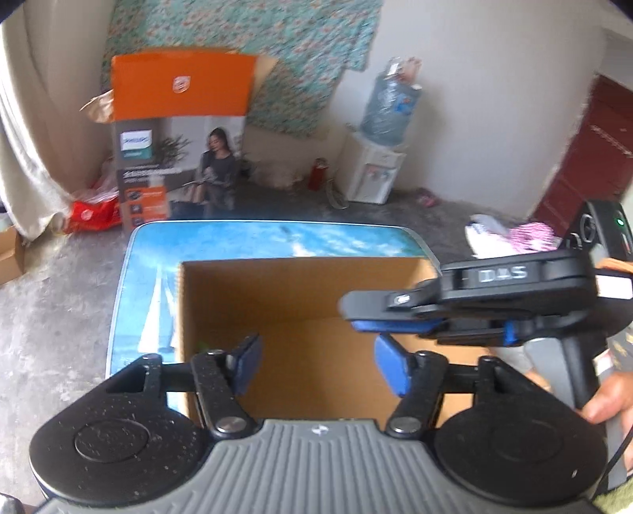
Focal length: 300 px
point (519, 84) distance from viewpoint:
5.0 feet
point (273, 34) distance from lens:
3.8 feet
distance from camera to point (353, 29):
3.9 feet
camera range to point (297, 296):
1.3 feet
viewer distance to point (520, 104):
5.4 feet
